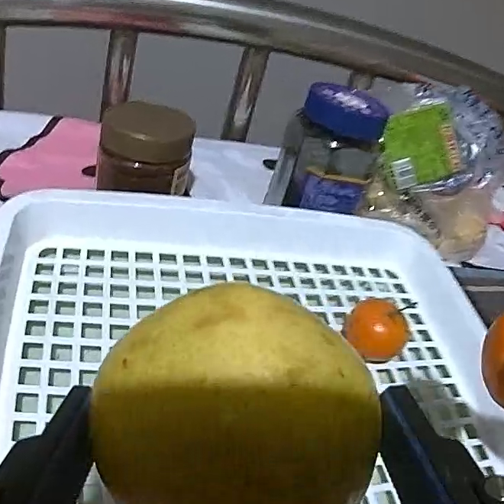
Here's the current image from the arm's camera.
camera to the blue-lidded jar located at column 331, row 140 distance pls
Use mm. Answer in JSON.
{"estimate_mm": 316}
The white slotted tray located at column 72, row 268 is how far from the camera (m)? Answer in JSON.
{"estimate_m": 0.279}
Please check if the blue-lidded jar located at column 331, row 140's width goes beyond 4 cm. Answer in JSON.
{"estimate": true}
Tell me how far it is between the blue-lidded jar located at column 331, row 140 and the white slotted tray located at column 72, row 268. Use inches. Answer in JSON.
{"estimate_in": 7.6}
